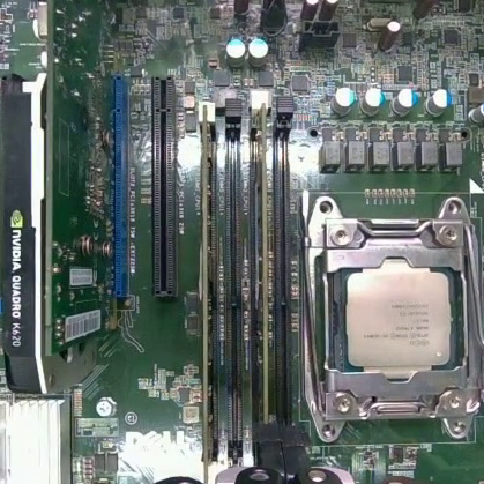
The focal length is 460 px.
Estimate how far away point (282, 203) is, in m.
0.194
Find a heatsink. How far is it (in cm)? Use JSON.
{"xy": [7, 454], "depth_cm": 17.8}
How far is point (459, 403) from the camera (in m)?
0.189
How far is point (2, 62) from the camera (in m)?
0.192
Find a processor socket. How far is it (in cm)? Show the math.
Location: (395, 321)
Edge pixels: (302, 317), (481, 317)
Apparent size = 481 - 302 = 179 px
Physical size ~ 7.7 cm
Depth = focal length * physical size / apparent size = 460 * 7.7 / 179 = 19.8 cm
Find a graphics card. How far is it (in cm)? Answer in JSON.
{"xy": [21, 217], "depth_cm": 12.2}
